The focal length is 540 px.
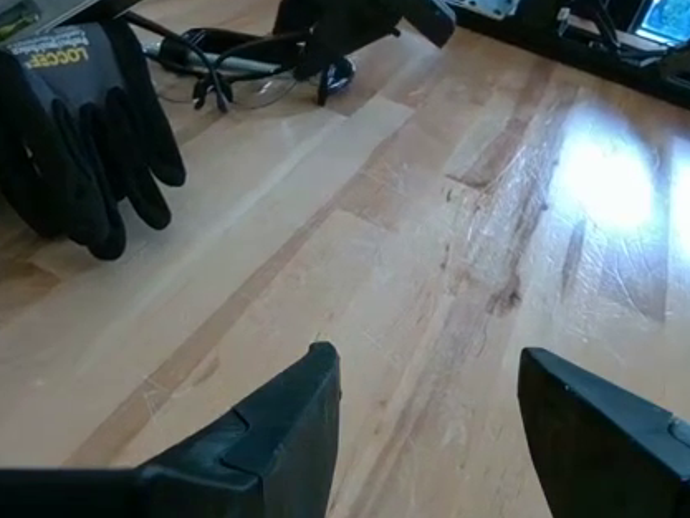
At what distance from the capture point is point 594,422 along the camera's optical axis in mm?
71

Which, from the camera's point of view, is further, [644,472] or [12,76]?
[12,76]

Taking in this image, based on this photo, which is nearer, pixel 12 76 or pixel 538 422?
pixel 538 422

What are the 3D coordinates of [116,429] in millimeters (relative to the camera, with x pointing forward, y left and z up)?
(227, 96, -72)

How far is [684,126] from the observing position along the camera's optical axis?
53.3cm

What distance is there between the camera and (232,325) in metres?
0.28

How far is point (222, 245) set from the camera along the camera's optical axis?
1.029 ft

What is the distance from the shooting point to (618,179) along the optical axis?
438mm

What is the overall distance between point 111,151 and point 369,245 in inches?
6.00

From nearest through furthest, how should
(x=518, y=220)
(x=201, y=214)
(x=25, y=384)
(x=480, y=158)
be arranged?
(x=25, y=384) → (x=201, y=214) → (x=518, y=220) → (x=480, y=158)

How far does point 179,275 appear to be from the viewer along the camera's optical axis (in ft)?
0.96

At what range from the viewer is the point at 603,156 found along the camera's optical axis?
0.46 m

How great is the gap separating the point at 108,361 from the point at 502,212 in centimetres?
27.0

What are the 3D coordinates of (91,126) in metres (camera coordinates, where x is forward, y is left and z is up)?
(0.271, 0.125, 0.065)

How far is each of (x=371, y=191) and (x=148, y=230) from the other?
0.487 feet

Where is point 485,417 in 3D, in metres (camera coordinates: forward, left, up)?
(0.257, -0.069, -0.078)

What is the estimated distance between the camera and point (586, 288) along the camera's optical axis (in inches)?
13.22

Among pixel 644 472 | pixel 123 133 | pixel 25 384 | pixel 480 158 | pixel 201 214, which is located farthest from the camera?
pixel 480 158

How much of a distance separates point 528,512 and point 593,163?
0.33 metres

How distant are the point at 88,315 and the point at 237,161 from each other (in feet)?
0.50

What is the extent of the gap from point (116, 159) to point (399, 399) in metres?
0.19

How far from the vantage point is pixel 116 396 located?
23.8 centimetres

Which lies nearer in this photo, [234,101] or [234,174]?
[234,174]
